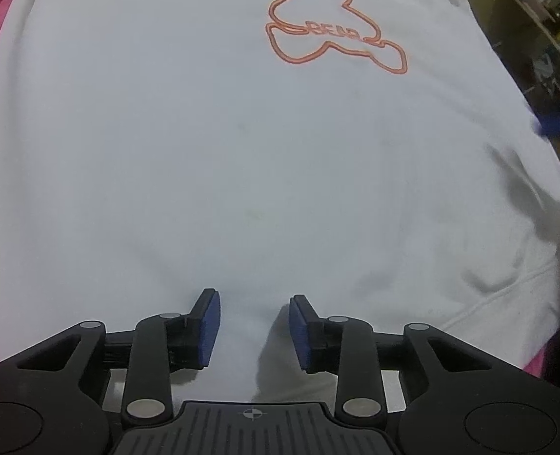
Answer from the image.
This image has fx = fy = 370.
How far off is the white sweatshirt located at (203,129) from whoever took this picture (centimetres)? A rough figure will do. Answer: approximately 18cm
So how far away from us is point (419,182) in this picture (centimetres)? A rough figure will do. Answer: approximately 22cm
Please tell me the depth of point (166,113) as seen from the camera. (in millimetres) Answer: approximately 179mm
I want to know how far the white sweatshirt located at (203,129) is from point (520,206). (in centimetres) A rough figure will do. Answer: approximately 26cm
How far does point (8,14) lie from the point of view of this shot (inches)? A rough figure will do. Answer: approximately 6in
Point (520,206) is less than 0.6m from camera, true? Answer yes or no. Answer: yes
